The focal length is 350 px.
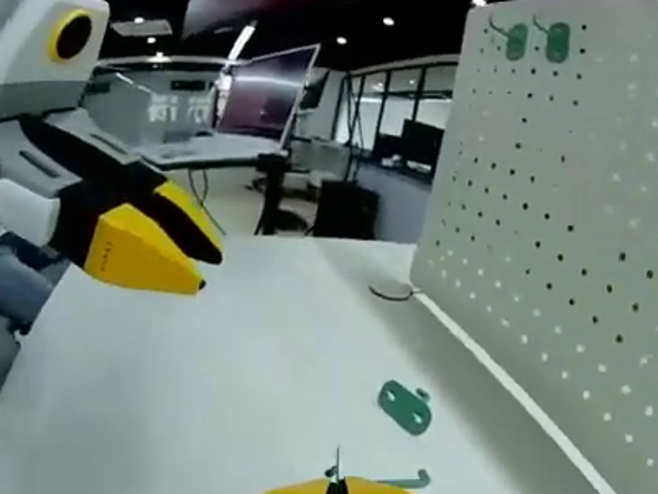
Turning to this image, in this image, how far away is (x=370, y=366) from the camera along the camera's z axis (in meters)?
0.271

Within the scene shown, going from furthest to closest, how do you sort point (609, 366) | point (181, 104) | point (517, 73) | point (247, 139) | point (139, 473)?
point (181, 104)
point (247, 139)
point (517, 73)
point (609, 366)
point (139, 473)

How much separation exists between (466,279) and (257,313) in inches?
8.36

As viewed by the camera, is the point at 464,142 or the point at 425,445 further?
the point at 464,142

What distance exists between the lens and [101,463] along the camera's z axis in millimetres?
134

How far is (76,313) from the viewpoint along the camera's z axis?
261 millimetres

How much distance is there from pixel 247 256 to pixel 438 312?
25.2 centimetres

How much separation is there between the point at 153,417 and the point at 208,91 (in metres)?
5.868

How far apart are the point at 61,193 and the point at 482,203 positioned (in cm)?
33.3

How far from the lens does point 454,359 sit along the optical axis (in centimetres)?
29.8

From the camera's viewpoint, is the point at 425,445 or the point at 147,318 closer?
the point at 425,445

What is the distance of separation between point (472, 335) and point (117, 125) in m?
6.040

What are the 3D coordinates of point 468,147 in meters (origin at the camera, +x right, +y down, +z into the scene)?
(0.145, -0.112, 0.341)

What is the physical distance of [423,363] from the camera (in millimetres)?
285

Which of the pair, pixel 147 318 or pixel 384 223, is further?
pixel 384 223

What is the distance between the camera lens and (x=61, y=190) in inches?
4.01

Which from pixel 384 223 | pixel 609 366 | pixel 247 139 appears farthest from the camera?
pixel 384 223

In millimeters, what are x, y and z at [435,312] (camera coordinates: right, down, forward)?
(124, 73, 387)

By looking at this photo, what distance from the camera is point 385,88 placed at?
5.188 metres

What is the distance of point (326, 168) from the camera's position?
4.692 metres

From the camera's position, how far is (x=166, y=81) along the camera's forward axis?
189.79 inches

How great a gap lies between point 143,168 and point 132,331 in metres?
0.166

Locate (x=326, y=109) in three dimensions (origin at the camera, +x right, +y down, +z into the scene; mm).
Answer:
(-49, -2288, 5433)
